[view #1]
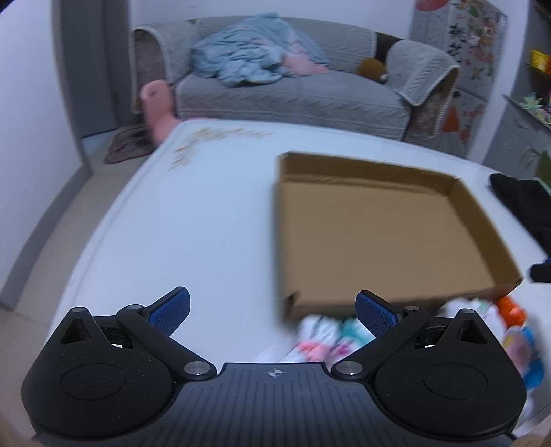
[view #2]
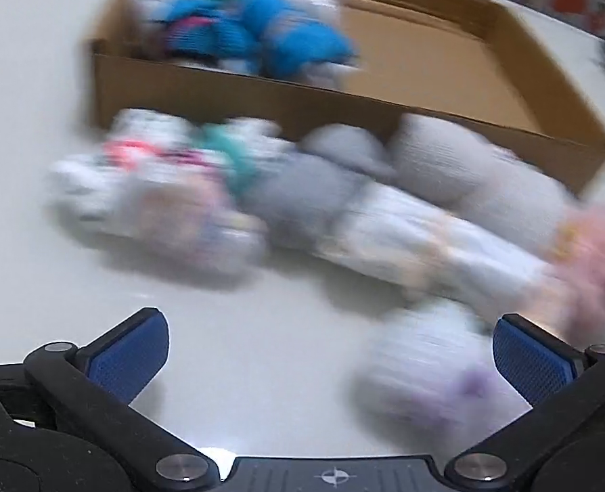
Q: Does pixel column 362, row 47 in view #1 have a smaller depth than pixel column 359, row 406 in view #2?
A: no
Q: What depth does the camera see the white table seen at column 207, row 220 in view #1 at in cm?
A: 33.1 centimeters
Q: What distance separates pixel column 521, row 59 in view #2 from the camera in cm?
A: 39.5 centimeters
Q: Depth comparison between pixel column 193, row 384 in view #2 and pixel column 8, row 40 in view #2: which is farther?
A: pixel column 8, row 40 in view #2
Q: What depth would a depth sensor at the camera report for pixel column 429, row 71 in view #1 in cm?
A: 91.0 centimeters
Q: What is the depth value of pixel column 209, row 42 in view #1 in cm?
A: 113.8 centimeters
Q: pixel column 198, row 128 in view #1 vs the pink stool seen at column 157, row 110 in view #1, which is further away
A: the pink stool seen at column 157, row 110 in view #1
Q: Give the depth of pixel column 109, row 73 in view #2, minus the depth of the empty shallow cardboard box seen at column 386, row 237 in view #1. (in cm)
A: -8.7 centimeters
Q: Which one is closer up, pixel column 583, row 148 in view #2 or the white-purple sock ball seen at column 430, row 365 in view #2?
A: the white-purple sock ball seen at column 430, row 365 in view #2
